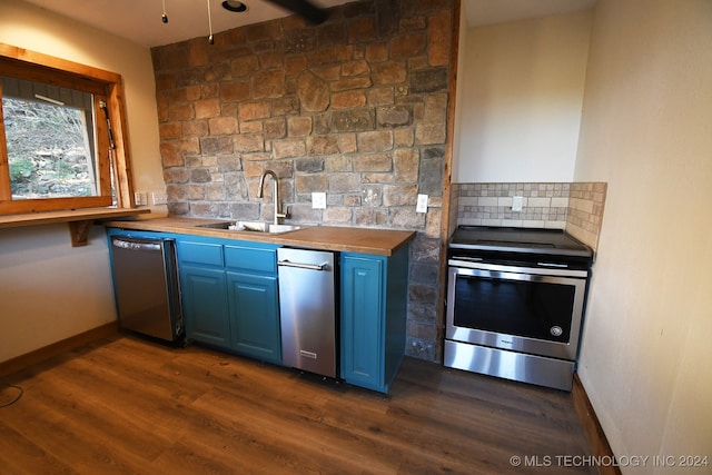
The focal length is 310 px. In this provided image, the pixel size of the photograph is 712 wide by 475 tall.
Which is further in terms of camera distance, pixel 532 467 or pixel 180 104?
pixel 180 104

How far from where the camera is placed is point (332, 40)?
2.23m

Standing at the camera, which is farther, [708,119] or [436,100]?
[436,100]

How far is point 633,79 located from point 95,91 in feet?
12.2

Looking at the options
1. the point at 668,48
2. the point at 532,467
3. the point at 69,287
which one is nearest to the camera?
the point at 668,48

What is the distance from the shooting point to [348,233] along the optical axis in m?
2.14

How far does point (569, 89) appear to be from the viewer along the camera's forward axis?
7.47 feet

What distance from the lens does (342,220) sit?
242 centimetres

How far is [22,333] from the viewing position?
2.20 meters

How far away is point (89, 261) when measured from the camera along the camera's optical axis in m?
2.56

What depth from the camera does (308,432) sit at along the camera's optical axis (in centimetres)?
165

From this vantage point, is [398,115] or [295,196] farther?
[295,196]

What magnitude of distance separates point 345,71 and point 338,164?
65 cm

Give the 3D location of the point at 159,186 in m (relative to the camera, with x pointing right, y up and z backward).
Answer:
(-1.94, 0.51, -3.04)

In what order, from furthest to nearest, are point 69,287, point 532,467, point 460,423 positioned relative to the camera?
point 69,287 → point 460,423 → point 532,467

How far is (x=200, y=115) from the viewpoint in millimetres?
2809

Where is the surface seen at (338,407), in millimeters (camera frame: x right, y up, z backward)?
(-103, -1012, -1828)

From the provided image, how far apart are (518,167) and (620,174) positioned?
953 millimetres

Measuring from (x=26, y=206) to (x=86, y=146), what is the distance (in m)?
0.65

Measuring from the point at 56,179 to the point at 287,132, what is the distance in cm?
181

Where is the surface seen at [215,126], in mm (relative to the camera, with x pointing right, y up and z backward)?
(-1267, 1002, -2768)

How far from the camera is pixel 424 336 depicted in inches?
89.7

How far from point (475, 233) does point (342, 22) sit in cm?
183
